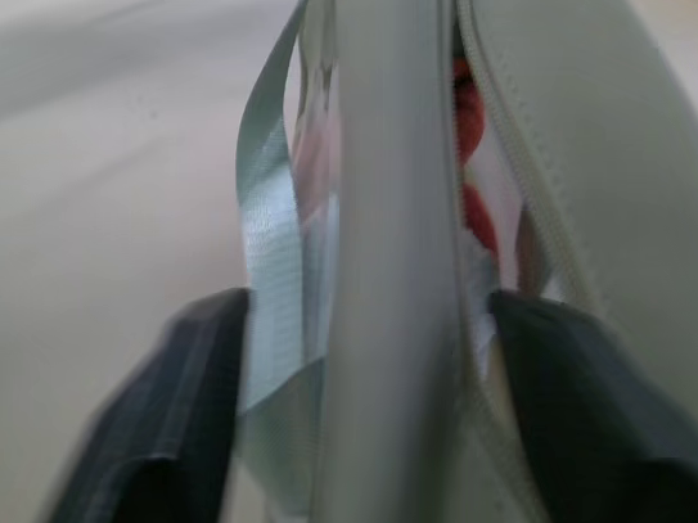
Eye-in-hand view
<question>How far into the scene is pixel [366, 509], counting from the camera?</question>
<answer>The range from the camera to pixel [366, 509] is 7.7 centimetres.</answer>
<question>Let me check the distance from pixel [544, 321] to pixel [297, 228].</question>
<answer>The estimated distance from pixel [297, 228] to pixel [544, 321] is 6.7 centimetres.</answer>
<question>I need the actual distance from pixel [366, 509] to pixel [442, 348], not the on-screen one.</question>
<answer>Measured in 3D, the distance from pixel [366, 509] to pixel [442, 348] is 2.8 centimetres.</answer>
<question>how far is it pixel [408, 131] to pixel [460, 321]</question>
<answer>Pixel [408, 131] and pixel [460, 321] are 3.7 centimetres apart.</answer>
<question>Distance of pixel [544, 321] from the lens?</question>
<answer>The depth at pixel [544, 321] is 7.9 centimetres.</answer>
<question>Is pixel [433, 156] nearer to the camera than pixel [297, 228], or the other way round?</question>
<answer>In the comparison between pixel [297, 228] and pixel [433, 156], the closer to the camera is pixel [433, 156].</answer>
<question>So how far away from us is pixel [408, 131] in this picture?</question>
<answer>The z-distance from the camera to pixel [408, 131] is 9.8 centimetres.</answer>
